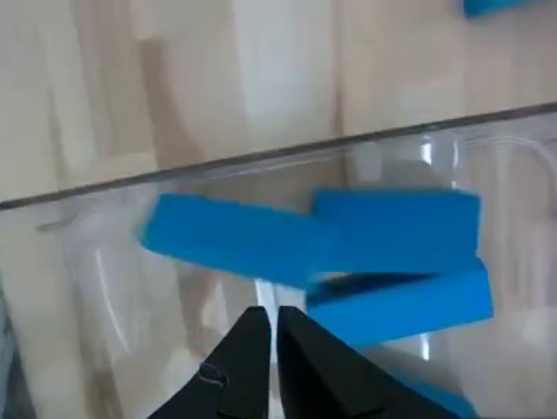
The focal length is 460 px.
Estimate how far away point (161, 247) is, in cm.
19.3
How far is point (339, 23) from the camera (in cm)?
18.5
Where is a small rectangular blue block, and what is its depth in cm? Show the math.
Location: (253, 241)
Edge pixels: (151, 219), (316, 255)
Span in the image = √((316 − 151)² + (255 − 219)²) = 169 px
True span ≈ 7.1 cm
Depth = focal length × true span ÷ span in the image = 460 × 7.1 ÷ 169 = 19.3 cm
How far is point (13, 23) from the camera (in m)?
0.20
